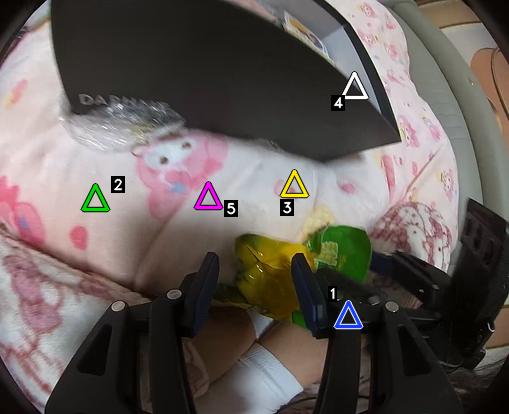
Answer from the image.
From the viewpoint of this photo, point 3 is 17.9cm away.
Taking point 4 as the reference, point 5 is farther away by 4.7cm.
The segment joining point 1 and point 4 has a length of 12.3cm.
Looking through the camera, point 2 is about 9.2cm away.
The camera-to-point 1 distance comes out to 6.1cm.
